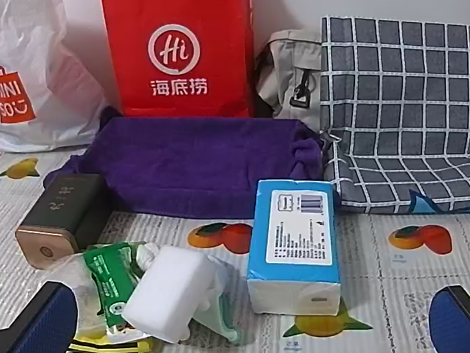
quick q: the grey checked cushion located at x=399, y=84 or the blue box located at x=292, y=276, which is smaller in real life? the blue box
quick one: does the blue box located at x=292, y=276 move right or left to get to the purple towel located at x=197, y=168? left
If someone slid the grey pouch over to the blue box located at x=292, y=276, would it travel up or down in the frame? down
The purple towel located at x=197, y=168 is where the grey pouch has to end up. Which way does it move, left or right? left
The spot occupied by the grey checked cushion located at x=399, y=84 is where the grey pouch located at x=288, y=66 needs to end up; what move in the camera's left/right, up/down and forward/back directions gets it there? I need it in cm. right by 16.2 centimetres; down by 3.9 centimetres; back by 6.7 centimetres
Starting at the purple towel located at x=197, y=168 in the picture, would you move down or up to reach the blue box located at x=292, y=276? down
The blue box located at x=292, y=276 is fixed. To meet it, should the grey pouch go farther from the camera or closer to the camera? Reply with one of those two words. closer
